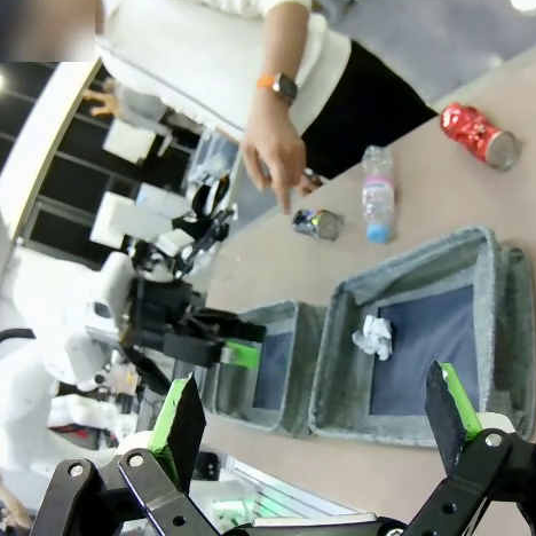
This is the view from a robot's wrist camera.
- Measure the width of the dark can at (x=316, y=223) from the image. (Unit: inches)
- ~2.1 in
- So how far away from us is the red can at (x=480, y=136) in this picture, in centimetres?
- ~47.5 cm
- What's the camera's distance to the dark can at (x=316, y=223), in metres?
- ~0.754 m
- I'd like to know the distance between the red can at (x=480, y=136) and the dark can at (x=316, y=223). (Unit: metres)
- ~0.351 m
